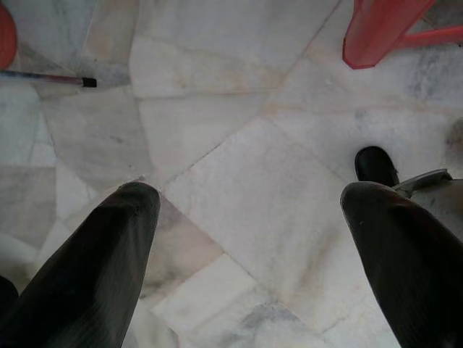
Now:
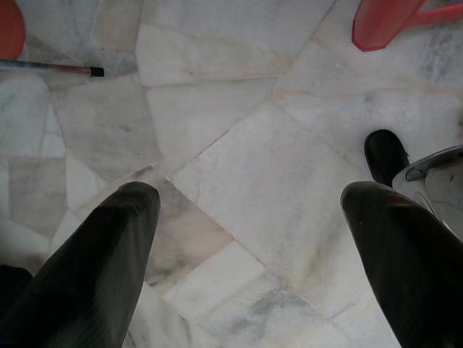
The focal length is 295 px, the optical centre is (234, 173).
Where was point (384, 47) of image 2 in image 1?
[374, 66]
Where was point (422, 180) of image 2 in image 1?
hidden
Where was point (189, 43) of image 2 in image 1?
[182, 57]
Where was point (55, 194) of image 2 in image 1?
[44, 204]
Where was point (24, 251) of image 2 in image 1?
[10, 261]
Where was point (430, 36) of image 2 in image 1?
[418, 57]
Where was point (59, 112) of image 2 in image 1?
[50, 121]
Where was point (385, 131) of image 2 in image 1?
[375, 148]
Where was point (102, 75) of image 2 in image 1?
[94, 85]
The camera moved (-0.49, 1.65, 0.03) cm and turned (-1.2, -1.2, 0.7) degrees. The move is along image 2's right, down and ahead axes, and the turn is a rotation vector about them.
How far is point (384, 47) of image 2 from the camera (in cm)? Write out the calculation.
Same point in image 1: (374, 66)
Lens distortion: small
Corrected for the turn = (374, 66) rotated by (1.2, 1.2, -0.7) degrees = (381, 56)
Parallax in y = 56 - 47 = 9 px, too small to triangulate
Estimated depth ≈ 56.8 cm
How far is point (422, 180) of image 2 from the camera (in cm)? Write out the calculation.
Same point in image 1: hidden, so can't triangulate
Estimated depth ≈ 36.3 cm
